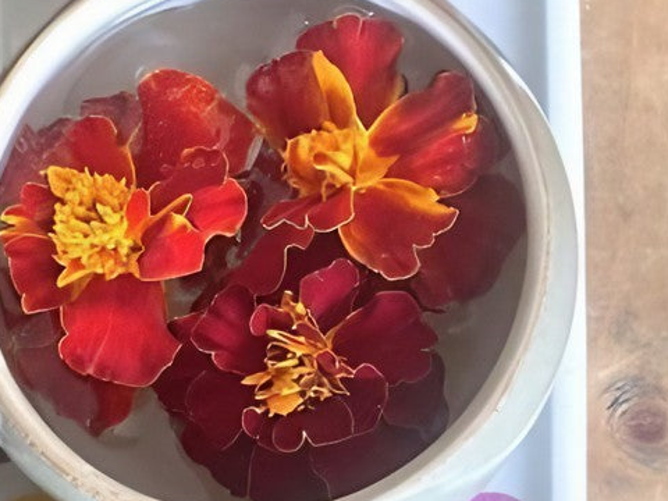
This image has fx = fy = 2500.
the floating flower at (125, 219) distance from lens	37.3 centimeters.
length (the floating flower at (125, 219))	4.6 centimeters.
